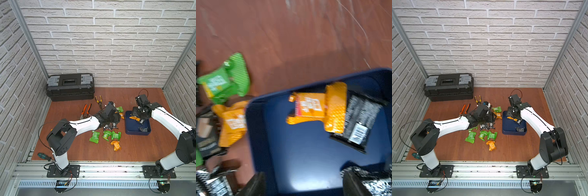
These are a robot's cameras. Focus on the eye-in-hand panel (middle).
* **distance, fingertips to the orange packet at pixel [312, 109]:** 99 millimeters
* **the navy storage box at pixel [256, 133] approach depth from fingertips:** 90 millimeters
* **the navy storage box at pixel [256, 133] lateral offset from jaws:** 73 millimeters to the left
